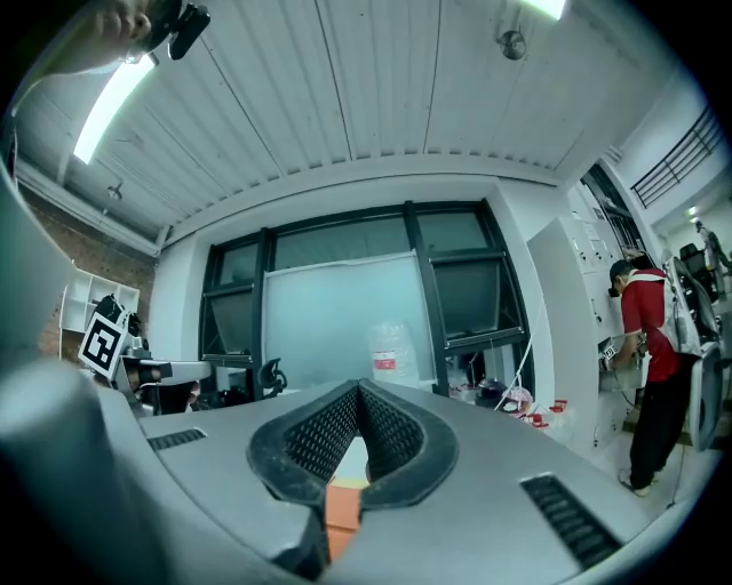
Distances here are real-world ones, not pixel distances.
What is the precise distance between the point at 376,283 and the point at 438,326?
0.66 m

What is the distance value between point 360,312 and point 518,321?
149.2 centimetres

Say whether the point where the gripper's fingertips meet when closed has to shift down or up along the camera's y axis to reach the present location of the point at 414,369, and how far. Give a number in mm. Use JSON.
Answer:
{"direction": "down", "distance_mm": 355}

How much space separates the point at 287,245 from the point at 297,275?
493 millimetres

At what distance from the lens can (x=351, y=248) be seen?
180.2 cm

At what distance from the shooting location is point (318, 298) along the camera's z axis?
1616 millimetres

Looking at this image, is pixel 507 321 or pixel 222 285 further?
pixel 222 285

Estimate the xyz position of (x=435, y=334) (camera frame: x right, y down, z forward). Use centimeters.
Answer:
(57.8, 32.8, 133.8)

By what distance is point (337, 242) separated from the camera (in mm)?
1831

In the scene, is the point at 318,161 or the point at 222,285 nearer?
the point at 318,161

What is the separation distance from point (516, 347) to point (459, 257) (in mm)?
1068

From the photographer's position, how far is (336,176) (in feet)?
4.74

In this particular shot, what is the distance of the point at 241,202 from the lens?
152.0 cm

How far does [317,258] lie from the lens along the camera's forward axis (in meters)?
1.82

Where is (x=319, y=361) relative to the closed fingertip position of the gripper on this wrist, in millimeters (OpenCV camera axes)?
(-397, 559, 1379)

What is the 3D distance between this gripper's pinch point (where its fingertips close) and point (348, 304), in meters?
1.48

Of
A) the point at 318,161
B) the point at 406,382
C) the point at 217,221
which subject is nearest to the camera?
the point at 406,382

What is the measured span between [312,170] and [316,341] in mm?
1651

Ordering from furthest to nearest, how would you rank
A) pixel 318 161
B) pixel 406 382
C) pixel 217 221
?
pixel 217 221
pixel 318 161
pixel 406 382

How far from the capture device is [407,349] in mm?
891

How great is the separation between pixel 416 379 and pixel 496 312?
1323 mm

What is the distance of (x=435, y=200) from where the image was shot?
1661 mm

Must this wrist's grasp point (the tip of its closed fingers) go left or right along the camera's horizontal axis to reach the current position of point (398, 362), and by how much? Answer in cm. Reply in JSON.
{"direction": "right", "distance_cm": 18.5}

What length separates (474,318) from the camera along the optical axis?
157.6 cm

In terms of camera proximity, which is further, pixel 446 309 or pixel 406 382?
pixel 446 309

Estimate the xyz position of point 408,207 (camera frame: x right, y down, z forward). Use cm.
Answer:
(45.8, -89.4, 164.6)

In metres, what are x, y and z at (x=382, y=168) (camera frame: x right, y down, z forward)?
(0.172, -1.183, 1.418)
